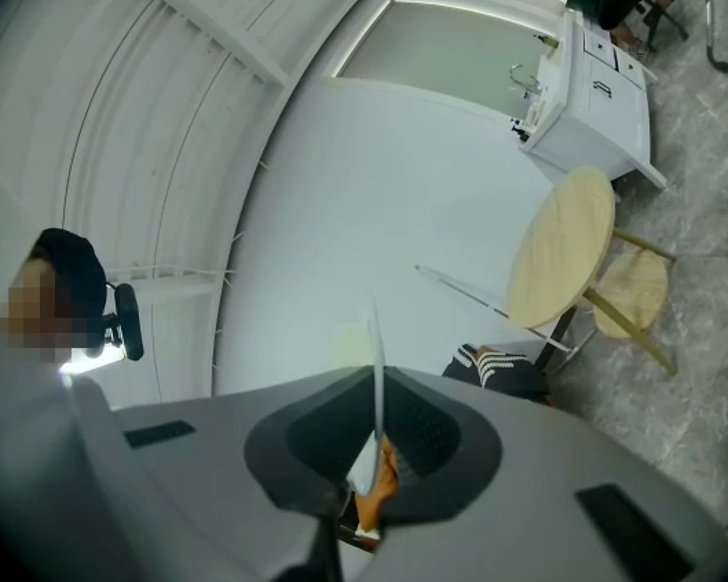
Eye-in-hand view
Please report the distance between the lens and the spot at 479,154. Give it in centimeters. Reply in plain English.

The range from the camera to the spot at 479,154 is 99.1 cm.

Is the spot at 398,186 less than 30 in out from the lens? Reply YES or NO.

NO

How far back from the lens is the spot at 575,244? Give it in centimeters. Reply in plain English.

The spot at 575,244 is at a depth of 37.1 cm.

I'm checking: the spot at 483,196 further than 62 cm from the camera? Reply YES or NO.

YES

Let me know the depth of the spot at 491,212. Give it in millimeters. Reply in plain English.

The depth of the spot at 491,212 is 1038 mm.

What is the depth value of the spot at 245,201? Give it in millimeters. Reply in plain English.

Relative to the camera, the spot at 245,201 sits at a depth of 1666 mm.

